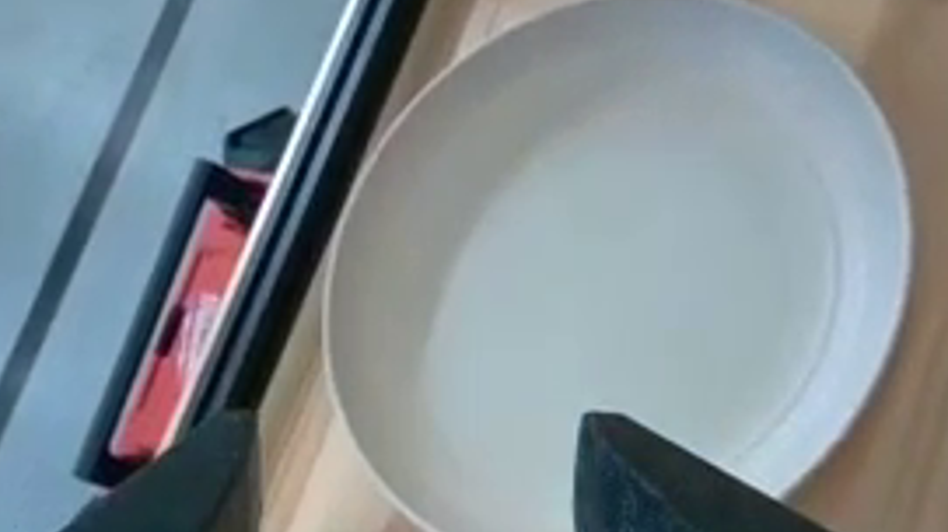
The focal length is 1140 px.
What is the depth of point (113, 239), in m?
2.04
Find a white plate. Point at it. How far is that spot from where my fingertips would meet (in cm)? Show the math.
Where the fingertips would meet: pixel (433, 467), depth ≈ 11.0 cm
White plate: pixel (627, 236), depth ≈ 39.1 cm
Ahead = object depth - fingertip depth = 39.1 - 11.0 = 28.1 cm
Right of the fingertips ≈ 9.3 cm
Down from the fingertips ≈ -3.0 cm
Total distance = √(ahead² + right² + down²) = √(28.1² + 9.3² + (-3.0)²) = 29.8 cm
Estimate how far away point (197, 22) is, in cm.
211.3
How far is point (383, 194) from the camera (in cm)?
43.2
